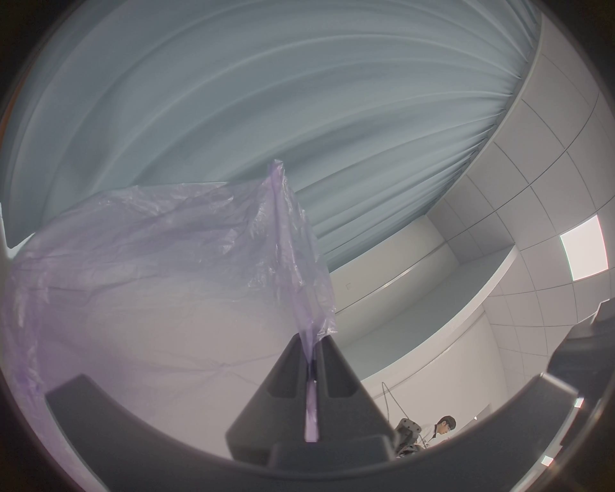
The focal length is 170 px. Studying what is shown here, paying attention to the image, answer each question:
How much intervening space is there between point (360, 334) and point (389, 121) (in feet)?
7.811

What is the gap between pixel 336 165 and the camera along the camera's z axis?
0.515 m

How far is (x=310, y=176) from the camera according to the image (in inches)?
19.80

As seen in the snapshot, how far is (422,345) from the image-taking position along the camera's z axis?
104.3 cm

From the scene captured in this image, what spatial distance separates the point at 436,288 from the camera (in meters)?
1.989

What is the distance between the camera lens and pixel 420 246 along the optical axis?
218.1 cm

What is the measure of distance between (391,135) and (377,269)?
6.579ft

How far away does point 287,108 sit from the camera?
286 mm

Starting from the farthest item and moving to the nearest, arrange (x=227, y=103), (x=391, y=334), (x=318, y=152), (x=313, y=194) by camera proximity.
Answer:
(x=391, y=334)
(x=313, y=194)
(x=318, y=152)
(x=227, y=103)

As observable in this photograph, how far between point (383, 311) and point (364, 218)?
161.5 centimetres

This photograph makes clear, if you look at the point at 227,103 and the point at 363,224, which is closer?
the point at 227,103

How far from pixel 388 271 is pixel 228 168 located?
7.786 ft

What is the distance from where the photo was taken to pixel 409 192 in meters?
1.100

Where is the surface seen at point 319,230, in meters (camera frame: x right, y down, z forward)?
(0.073, -0.091, 0.959)

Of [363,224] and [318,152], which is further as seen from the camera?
[363,224]

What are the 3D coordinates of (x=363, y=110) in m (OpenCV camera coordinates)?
(0.146, -0.352, 0.341)

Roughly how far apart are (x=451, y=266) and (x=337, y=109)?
109.78 inches

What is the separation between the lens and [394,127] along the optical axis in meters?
0.487

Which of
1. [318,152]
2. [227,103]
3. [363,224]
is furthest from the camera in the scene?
[363,224]

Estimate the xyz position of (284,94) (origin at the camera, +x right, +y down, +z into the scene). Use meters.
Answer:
(-0.048, -0.317, 0.267)

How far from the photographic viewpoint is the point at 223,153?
0.974ft

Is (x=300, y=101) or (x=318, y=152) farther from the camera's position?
(x=318, y=152)

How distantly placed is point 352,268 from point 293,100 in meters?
2.220
